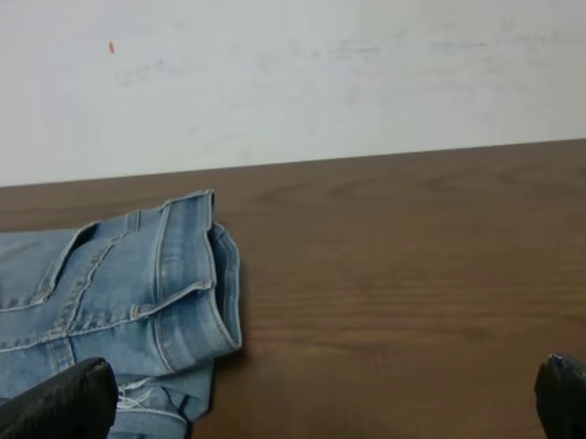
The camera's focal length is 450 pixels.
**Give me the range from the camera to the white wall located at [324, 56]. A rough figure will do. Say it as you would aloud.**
Twenty-one inches.

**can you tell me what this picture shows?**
a folded piece of blue denim clothing sits on a dark brown wooden surface in front of a whitish wall, with black gripper tips at the bottom corners.

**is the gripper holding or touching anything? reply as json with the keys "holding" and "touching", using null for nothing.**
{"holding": null, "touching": null}

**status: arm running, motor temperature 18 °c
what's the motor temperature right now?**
18 °c

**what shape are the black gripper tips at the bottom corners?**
they look rounded, with smooth curved edges.

